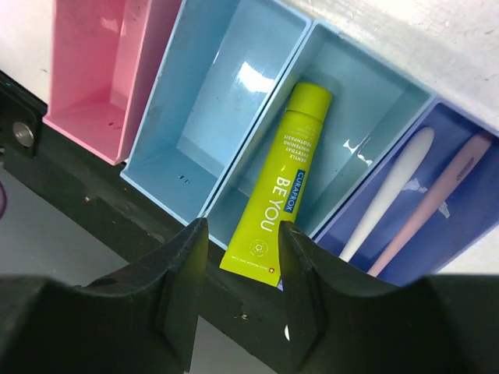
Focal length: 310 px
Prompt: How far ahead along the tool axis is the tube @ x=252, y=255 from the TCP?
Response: 2.7 cm

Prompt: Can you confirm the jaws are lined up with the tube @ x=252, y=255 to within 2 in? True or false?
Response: false

